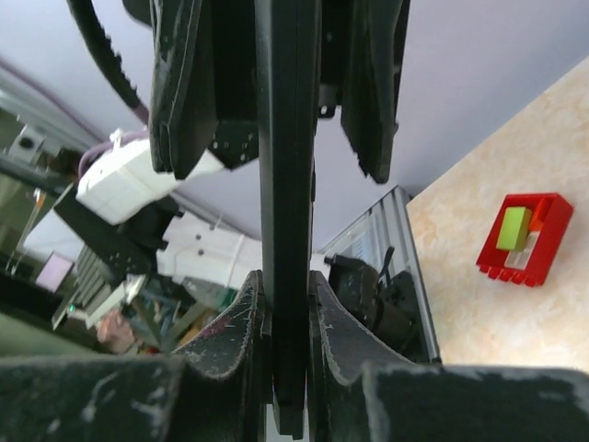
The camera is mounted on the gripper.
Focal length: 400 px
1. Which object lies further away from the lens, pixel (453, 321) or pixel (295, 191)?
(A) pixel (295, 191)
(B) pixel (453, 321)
B
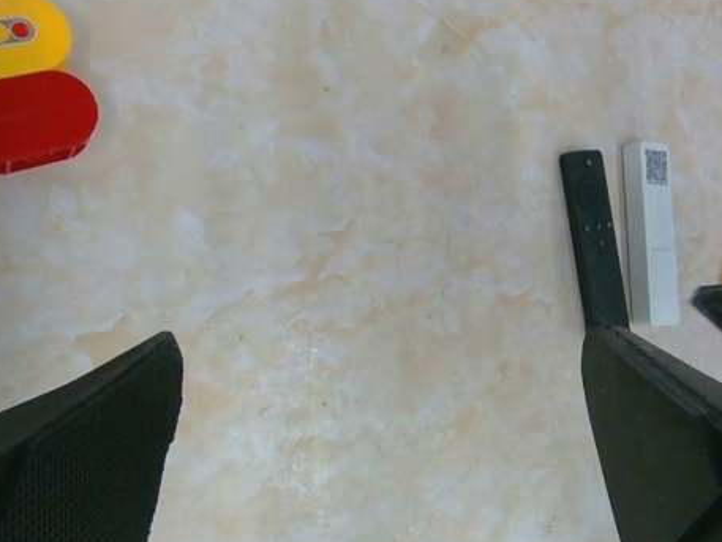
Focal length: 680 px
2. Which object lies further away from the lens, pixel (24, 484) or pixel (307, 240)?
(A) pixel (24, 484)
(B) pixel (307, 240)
B
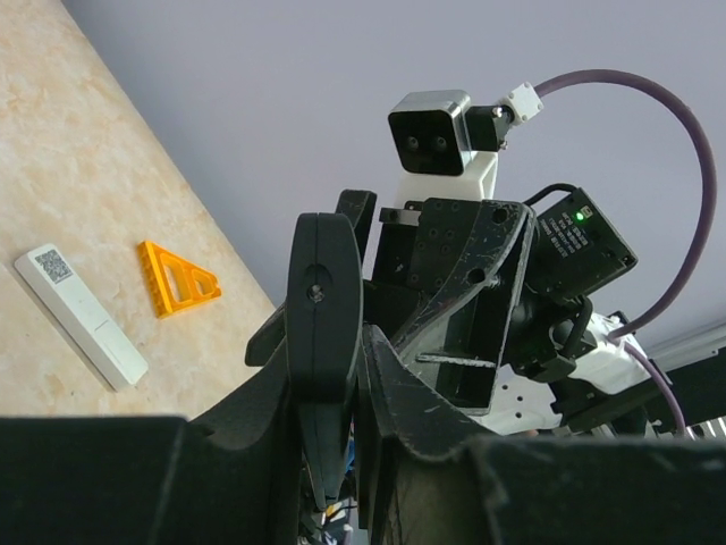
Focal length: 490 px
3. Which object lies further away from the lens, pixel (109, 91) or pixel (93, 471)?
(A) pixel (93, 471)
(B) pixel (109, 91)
B
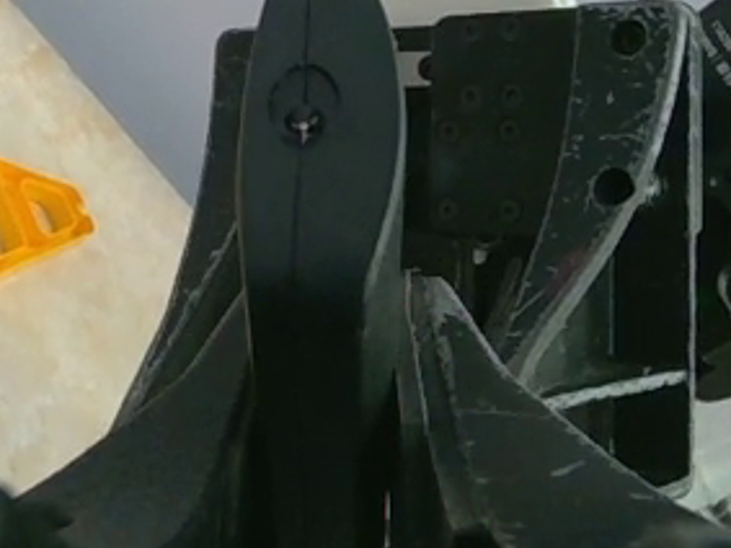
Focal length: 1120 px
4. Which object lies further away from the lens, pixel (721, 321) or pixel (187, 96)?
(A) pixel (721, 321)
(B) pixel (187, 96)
B
